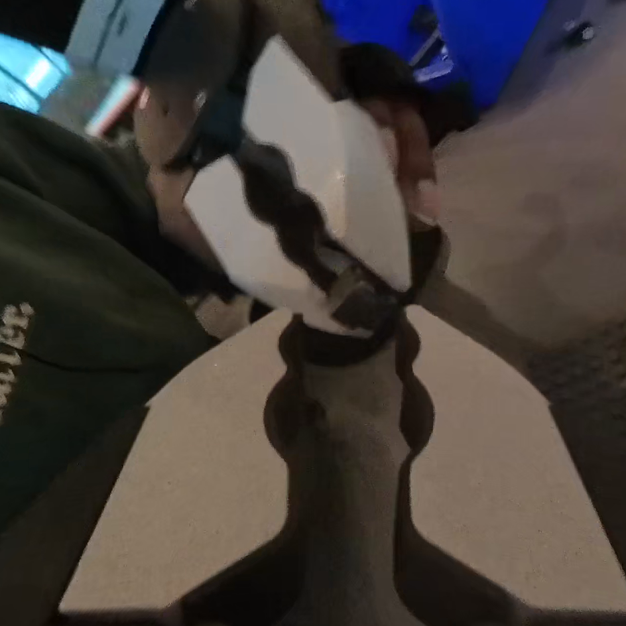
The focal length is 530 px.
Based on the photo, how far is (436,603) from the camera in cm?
6.8

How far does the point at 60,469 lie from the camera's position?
0.229 meters

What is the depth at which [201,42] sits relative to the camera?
19.9 centimetres

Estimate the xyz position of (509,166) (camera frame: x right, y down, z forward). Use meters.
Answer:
(0.131, -0.095, 0.350)

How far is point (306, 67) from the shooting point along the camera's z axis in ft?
0.538

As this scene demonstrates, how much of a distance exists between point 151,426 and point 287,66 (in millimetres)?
125

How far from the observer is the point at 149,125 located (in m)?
0.221

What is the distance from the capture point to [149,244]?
0.400 m

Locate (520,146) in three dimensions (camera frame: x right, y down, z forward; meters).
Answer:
(0.139, -0.109, 0.353)

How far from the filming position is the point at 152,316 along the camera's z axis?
31.4 centimetres

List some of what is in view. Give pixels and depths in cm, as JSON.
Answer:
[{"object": "brick", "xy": [357, 310], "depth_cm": 14.5}]

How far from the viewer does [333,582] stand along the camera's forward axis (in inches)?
10.32
